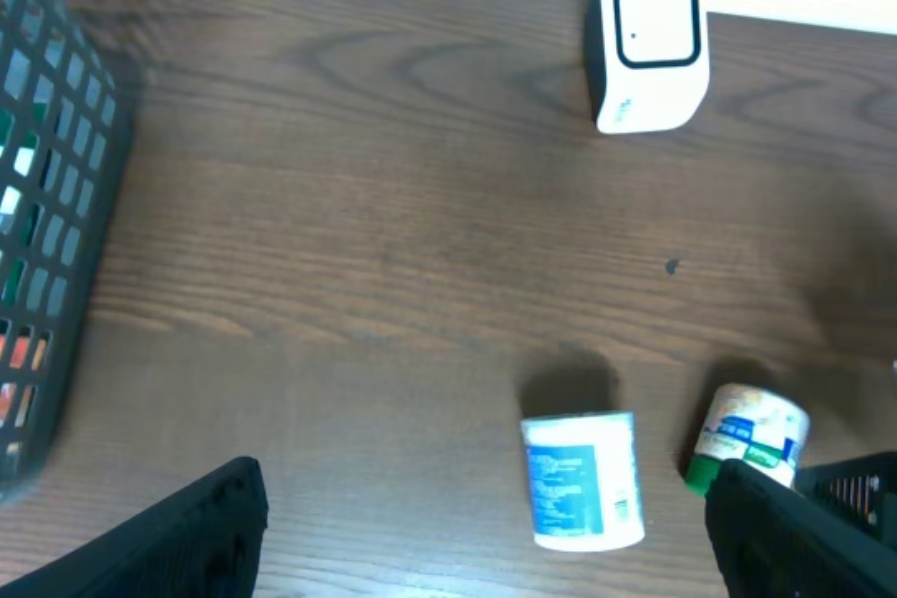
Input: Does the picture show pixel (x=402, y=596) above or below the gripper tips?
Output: Below.
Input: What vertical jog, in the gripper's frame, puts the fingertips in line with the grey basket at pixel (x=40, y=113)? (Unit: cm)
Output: Up by 2.8 cm.
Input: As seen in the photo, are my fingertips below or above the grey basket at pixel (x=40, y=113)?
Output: Below.
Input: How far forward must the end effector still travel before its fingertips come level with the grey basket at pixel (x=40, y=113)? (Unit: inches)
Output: 11.3 in.
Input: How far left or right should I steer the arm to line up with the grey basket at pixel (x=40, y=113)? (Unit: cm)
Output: Left by 28.2 cm.
